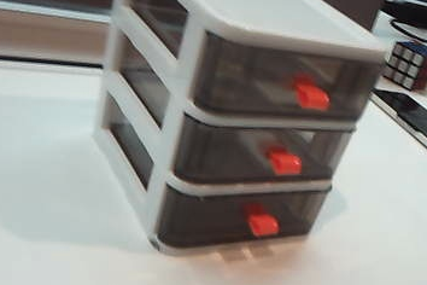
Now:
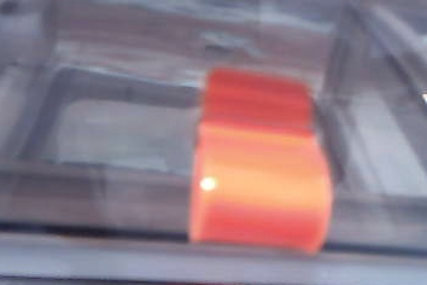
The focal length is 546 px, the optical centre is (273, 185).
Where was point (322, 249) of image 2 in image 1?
[312, 118]
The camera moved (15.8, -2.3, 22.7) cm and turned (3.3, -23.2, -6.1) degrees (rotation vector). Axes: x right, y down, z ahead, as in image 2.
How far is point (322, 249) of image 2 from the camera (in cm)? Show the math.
Match in image 1: (312, 118)
Lens distortion: small
Corrected for the turn = (312, 118) rotated by (-3.3, 23.2, 6.1) degrees = (560, 162)
Disparity in x = 560 - 322 = 238 px
Pixels from centre = 560 - 273 = 287 px
Depth = (focal length × move right - pixels from centre × move ahead) / disparity = (546 × 15.8 - 287 × 22.7) / 238 = (8626.8 - 6514.9) / 238 = 2111.9 / 238 = 8.9 cm
